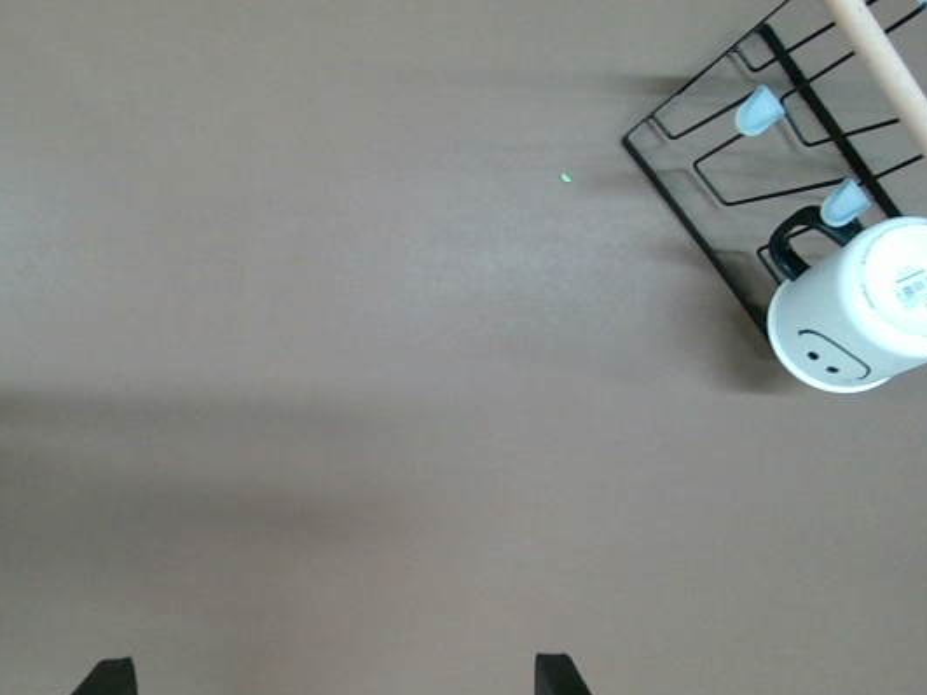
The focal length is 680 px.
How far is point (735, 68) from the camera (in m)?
0.524
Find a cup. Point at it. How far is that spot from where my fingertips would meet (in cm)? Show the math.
Where the fingertips would meet: at (336, 667), depth ≈ 16.4 cm
Cup: at (852, 315), depth ≈ 39.4 cm
Forward = object depth − fingertip depth = 39.4 − 16.4 = 23.0 cm
Right of the fingertips ≈ 28.8 cm
Down from the fingertips ≈ -12.2 cm
Straight-line distance = √(forward² + right² + down²) = √(23.0² + 28.8² + (-12.2)²) = 38.8 cm
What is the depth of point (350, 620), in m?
0.612
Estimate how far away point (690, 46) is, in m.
0.521
